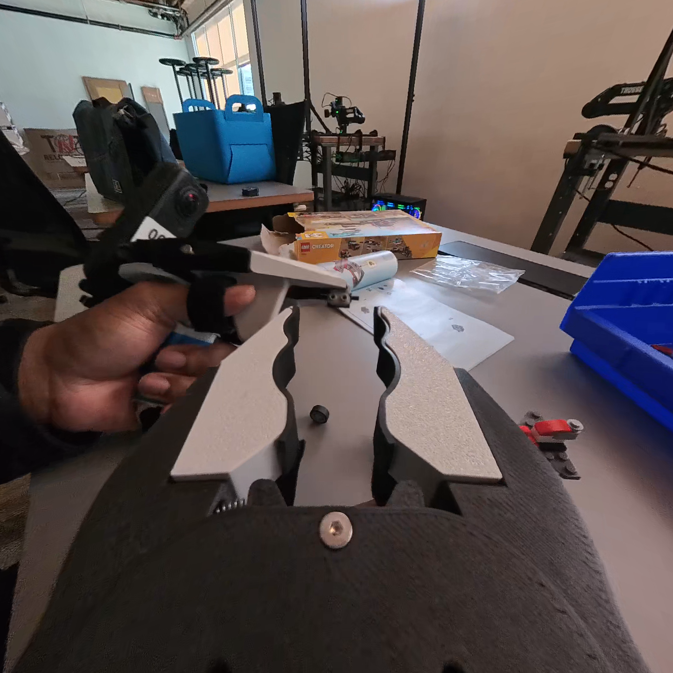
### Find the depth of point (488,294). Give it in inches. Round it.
About 16in.

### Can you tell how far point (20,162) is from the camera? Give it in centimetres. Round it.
Looks like 89cm.

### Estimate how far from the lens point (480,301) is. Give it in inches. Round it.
Approximately 15in.

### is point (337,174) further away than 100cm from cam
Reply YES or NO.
YES

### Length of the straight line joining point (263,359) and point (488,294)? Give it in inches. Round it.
~16in

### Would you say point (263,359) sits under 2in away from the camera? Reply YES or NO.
NO

